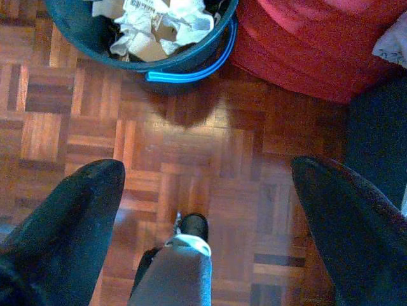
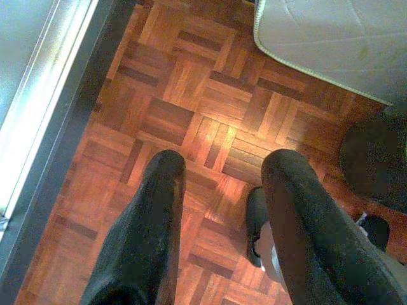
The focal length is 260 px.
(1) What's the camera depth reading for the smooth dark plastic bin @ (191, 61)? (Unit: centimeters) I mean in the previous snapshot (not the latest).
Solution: Somewhere near 42.0 cm.
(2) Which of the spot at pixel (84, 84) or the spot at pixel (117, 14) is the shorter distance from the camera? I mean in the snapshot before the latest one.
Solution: It looks like the spot at pixel (117, 14) is nearer.
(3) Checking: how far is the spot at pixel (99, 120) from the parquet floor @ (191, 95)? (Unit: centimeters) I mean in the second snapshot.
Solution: Around 25.0 cm, point to point.
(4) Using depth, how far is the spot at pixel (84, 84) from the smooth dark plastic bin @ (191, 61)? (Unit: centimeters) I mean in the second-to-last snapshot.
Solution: My estimate is 36.0 cm.
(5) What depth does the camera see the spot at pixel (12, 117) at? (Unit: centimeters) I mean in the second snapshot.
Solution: It's 51.7 cm away.
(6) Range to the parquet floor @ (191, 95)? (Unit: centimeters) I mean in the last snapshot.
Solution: 66.4 cm from the camera.
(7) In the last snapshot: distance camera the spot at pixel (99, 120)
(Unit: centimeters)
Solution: It's 67.9 cm away.
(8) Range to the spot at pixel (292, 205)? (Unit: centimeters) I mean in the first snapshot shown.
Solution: Close to 62.2 cm.
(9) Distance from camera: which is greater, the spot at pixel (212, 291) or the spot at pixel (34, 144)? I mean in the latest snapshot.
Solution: I think the spot at pixel (212, 291).
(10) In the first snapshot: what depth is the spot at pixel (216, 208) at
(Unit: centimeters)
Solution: The camera is 63.2 cm from the spot at pixel (216, 208).
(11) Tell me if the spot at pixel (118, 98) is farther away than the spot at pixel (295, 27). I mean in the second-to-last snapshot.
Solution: Yes
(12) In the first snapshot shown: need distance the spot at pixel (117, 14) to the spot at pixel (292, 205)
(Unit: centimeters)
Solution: Roughly 55.6 cm.
